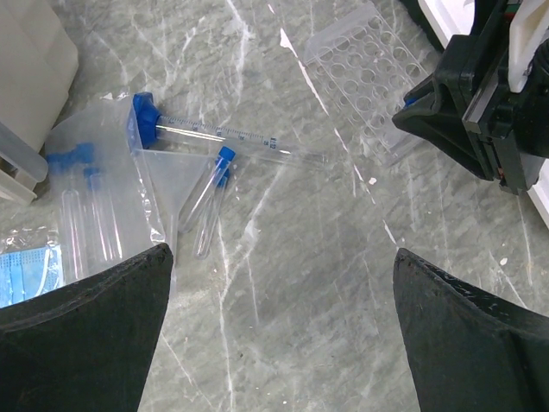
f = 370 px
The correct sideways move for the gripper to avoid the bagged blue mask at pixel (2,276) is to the right.
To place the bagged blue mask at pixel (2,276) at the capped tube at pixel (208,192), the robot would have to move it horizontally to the right in the image.
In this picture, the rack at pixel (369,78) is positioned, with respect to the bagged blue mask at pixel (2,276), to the right.
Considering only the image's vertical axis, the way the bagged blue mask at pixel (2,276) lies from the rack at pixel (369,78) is down.
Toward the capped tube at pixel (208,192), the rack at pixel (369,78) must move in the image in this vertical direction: down.
